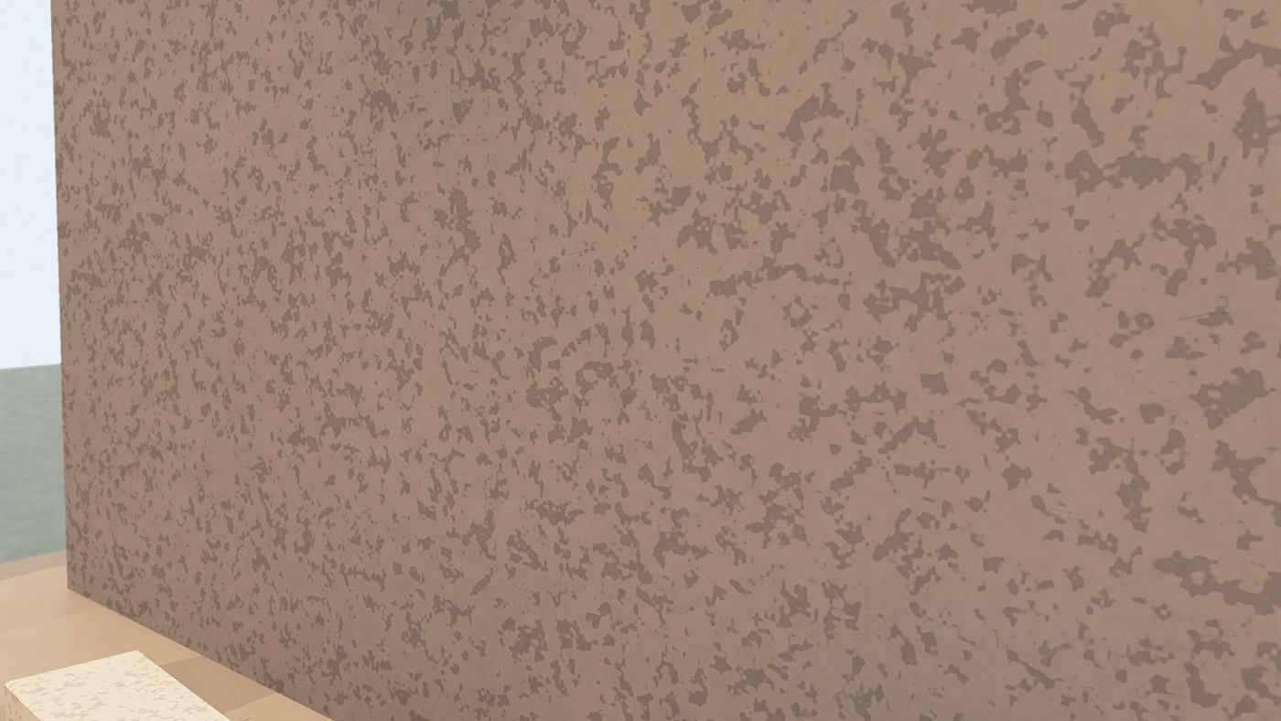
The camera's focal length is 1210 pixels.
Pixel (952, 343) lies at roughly 19 cm from the camera.
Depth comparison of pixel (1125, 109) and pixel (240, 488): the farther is pixel (240, 488).
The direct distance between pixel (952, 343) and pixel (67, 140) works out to 28 cm.
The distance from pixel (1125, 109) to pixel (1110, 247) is 2 cm.
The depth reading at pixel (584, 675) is 24 cm.
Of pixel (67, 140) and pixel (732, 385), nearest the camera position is pixel (732, 385).
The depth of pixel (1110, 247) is 17 cm.
